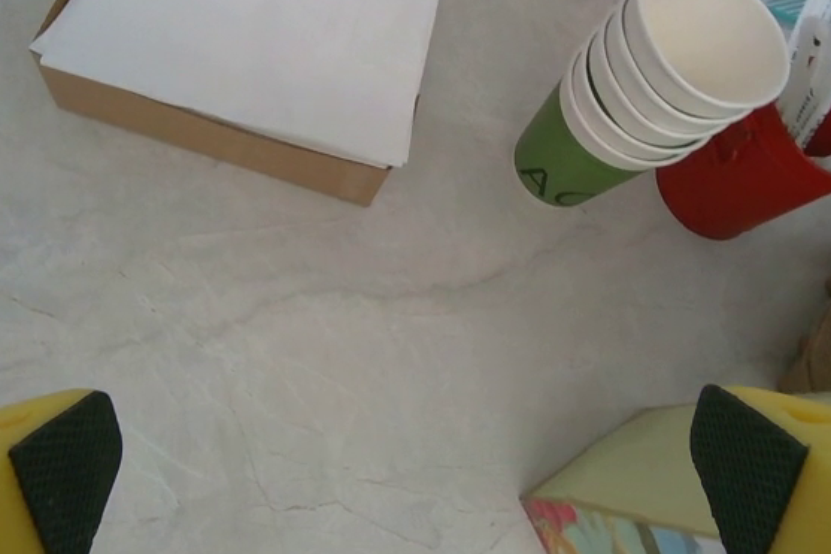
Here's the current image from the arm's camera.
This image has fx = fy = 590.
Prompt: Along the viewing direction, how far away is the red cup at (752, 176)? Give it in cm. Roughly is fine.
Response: I'd estimate 38 cm.

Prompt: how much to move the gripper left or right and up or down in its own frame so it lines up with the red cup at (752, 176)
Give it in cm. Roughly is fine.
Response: The sideways and vertical offset from the gripper's axis to the red cup at (752, 176) is 23 cm to the right and 8 cm down.

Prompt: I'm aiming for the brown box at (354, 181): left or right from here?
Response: Left, I think.

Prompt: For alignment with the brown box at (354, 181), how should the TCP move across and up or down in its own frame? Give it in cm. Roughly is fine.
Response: The gripper should go 3 cm to the left and 8 cm down.

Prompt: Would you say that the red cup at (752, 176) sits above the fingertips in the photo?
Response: Yes.

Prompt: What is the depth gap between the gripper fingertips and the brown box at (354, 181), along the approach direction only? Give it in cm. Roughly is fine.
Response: I'd say 26 cm.

